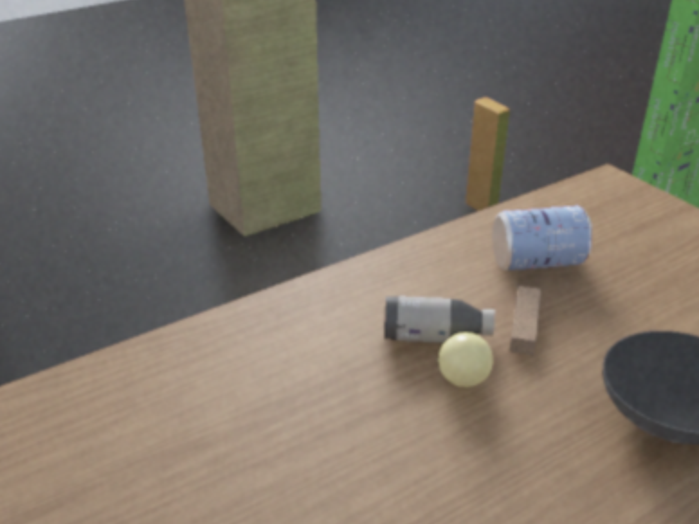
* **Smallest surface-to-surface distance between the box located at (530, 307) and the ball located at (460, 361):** 4.6 centimetres
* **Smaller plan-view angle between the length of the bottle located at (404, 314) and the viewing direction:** 85 deg
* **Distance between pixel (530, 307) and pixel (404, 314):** 15.9 centimetres
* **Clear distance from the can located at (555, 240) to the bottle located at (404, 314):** 11.2 centimetres
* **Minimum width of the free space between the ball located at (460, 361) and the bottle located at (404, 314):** 2.0 centimetres
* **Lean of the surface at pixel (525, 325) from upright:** 90 deg
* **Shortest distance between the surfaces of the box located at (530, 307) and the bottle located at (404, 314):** 2.0 centimetres
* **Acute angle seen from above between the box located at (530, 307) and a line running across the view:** 77 deg
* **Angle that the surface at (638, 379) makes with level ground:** 35 deg
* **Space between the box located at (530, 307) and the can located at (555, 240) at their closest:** 4.3 centimetres
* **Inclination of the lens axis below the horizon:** 33 deg
